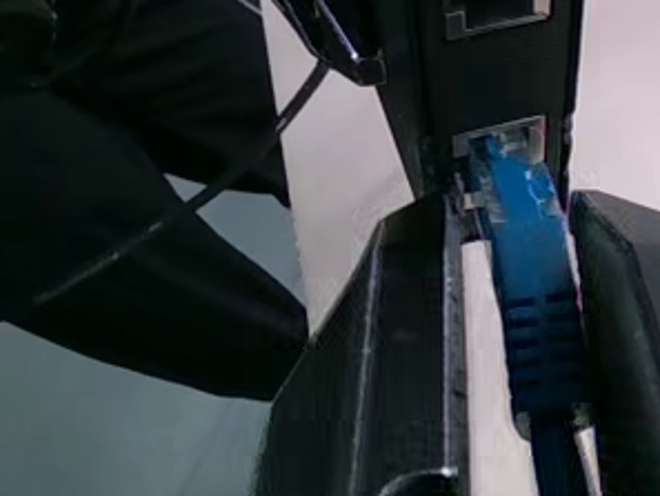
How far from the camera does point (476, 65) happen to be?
96 millimetres

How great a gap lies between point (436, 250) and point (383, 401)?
21mm

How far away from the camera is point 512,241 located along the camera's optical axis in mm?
87

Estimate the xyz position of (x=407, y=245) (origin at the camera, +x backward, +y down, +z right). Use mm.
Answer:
(-83, 0, 7)

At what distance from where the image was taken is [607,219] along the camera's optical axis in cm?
8.3

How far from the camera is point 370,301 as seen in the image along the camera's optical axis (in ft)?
0.247

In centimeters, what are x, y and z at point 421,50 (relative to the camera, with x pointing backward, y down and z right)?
(-9.4, -2.2, 1.0)

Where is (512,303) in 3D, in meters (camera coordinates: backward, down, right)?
(-0.085, 0.005, 0.018)

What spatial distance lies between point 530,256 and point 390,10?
0.033 metres

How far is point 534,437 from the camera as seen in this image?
0.264 ft

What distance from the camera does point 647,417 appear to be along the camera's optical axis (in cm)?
6.2

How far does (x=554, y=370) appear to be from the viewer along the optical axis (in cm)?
8.1

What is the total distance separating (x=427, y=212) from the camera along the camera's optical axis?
8.8cm

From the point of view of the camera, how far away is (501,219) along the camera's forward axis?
88mm
